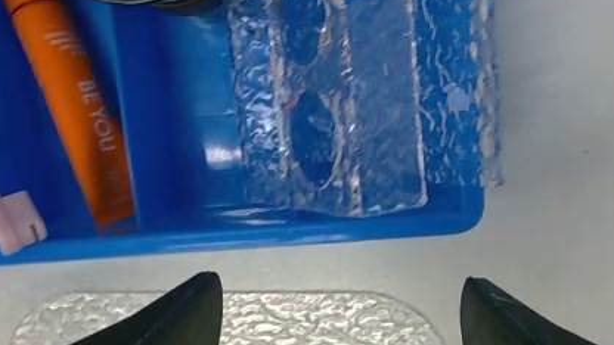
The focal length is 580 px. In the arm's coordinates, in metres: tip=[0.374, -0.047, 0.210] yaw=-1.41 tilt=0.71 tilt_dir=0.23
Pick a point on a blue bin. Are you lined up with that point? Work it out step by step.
Blue bin: pixel (164, 65)
Going straight down, the gripper lands at: (358, 214)
Error right in the image: about -0.119 m
Error up in the image: about 0.075 m
Image right, in the arm's axes = (cos(yaw), sin(yaw)) = (cos(-1.41), sin(-1.41)) = (0.160, -0.987)
Image up, in the arm's axes = (-sin(yaw), cos(yaw)) = (0.987, 0.160)
Move = error right * image right + error up * image up = -0.119 * (0.160, -0.987) + 0.075 * (0.987, 0.160) = (0.055, 0.129) m
Target = tip + move = (0.374, -0.047) + (0.055, 0.129) = (0.429, 0.082) m
Length of the move = sqrt(0.055^2 + 0.129^2) = 0.140 m
Lined up (within 0.02 m)? 0.140 >= 0.02, so no
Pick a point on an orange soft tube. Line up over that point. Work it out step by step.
Orange soft tube: pixel (92, 136)
Going straight down, the gripper lands at: (358, 214)
Error right in the image: about -0.152 m
Error up in the image: about 0.034 m
Image right, in the arm's axes = (cos(yaw), sin(yaw)) = (cos(-1.41), sin(-1.41)) = (0.160, -0.987)
Image up, in the arm's axes = (-sin(yaw), cos(yaw)) = (0.987, 0.160)
Move = error right * image right + error up * image up = -0.152 * (0.160, -0.987) + 0.034 * (0.987, 0.160) = (0.009, 0.155) m
Target = tip + move = (0.374, -0.047) + (0.009, 0.155) = (0.383, 0.108) m
Length of the move = sqrt(0.009^2 + 0.155^2) = 0.155 m
Lined up already (within 0.02 m)? 0.155 >= 0.02, so no
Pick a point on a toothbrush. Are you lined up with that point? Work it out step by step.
Toothbrush: pixel (14, 220)
Going straight down, the gripper lands at: (358, 214)
Error right in the image: about -0.164 m
Error up in the image: about -0.005 m
Image right, in the arm's axes = (cos(yaw), sin(yaw)) = (cos(-1.41), sin(-1.41)) = (0.160, -0.987)
Image up, in the arm's axes = (-sin(yaw), cos(yaw)) = (0.987, 0.160)
Move = error right * image right + error up * image up = -0.164 * (0.160, -0.987) + (-0.005) * (0.987, 0.160) = (-0.031, 0.161) m
Target = tip + move = (0.374, -0.047) + (-0.031, 0.161) = (0.343, 0.114) m
Length of the move = sqrt((-0.031)^2 + 0.161^2) = 0.164 m
Lined up (within 0.02 m)? 0.164 >= 0.02, so no
